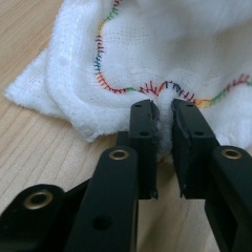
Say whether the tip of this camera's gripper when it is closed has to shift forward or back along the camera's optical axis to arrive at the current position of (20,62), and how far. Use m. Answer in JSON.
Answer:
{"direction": "forward", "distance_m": 0.024}

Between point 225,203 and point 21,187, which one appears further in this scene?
point 21,187

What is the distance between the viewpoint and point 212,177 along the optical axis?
7.0 cm

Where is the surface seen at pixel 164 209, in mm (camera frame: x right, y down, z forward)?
(17, 36, 98)

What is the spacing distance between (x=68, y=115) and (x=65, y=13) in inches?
1.97

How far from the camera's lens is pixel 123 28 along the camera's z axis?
0.12m

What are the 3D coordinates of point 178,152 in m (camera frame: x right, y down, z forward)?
(0.020, 0.010, 0.084)

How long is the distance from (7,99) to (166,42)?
3.45 inches

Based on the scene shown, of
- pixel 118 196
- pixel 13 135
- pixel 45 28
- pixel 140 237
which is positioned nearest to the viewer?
pixel 118 196

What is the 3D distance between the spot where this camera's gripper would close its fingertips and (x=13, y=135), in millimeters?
76

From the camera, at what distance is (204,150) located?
0.233ft

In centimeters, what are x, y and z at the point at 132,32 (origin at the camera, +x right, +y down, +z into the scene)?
(0.4, -4.7, 11.5)

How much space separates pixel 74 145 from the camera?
11.3cm

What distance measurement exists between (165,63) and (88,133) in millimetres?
47

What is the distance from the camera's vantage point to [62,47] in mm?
105

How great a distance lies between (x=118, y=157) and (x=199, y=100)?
49 mm

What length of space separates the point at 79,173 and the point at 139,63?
0.06 metres

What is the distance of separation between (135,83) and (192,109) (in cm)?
3.2

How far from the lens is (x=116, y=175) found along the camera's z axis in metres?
0.06

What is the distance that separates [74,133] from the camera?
0.12m

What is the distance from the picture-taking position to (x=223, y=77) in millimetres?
94

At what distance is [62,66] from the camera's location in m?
0.10

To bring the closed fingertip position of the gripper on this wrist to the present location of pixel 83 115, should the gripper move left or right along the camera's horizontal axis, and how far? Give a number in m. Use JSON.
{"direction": "left", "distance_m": 0.038}

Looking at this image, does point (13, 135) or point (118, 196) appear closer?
point (118, 196)

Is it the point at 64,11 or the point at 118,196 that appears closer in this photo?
the point at 118,196

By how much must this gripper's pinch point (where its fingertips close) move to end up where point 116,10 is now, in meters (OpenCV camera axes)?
(-0.025, -0.066, 0.007)

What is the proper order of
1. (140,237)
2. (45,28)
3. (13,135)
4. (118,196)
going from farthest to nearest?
(45,28) > (13,135) > (140,237) > (118,196)
